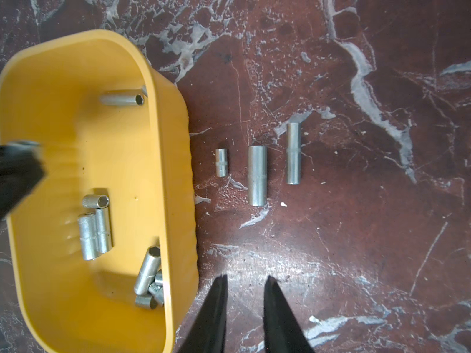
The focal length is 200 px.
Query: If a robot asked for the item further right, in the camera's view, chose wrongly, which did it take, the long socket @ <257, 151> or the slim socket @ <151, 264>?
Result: the slim socket
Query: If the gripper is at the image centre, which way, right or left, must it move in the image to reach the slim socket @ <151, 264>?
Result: left
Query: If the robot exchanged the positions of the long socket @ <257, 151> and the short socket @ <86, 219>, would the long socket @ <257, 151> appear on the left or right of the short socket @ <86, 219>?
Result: left
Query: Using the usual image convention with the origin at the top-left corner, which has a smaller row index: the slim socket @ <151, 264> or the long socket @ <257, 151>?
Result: the long socket
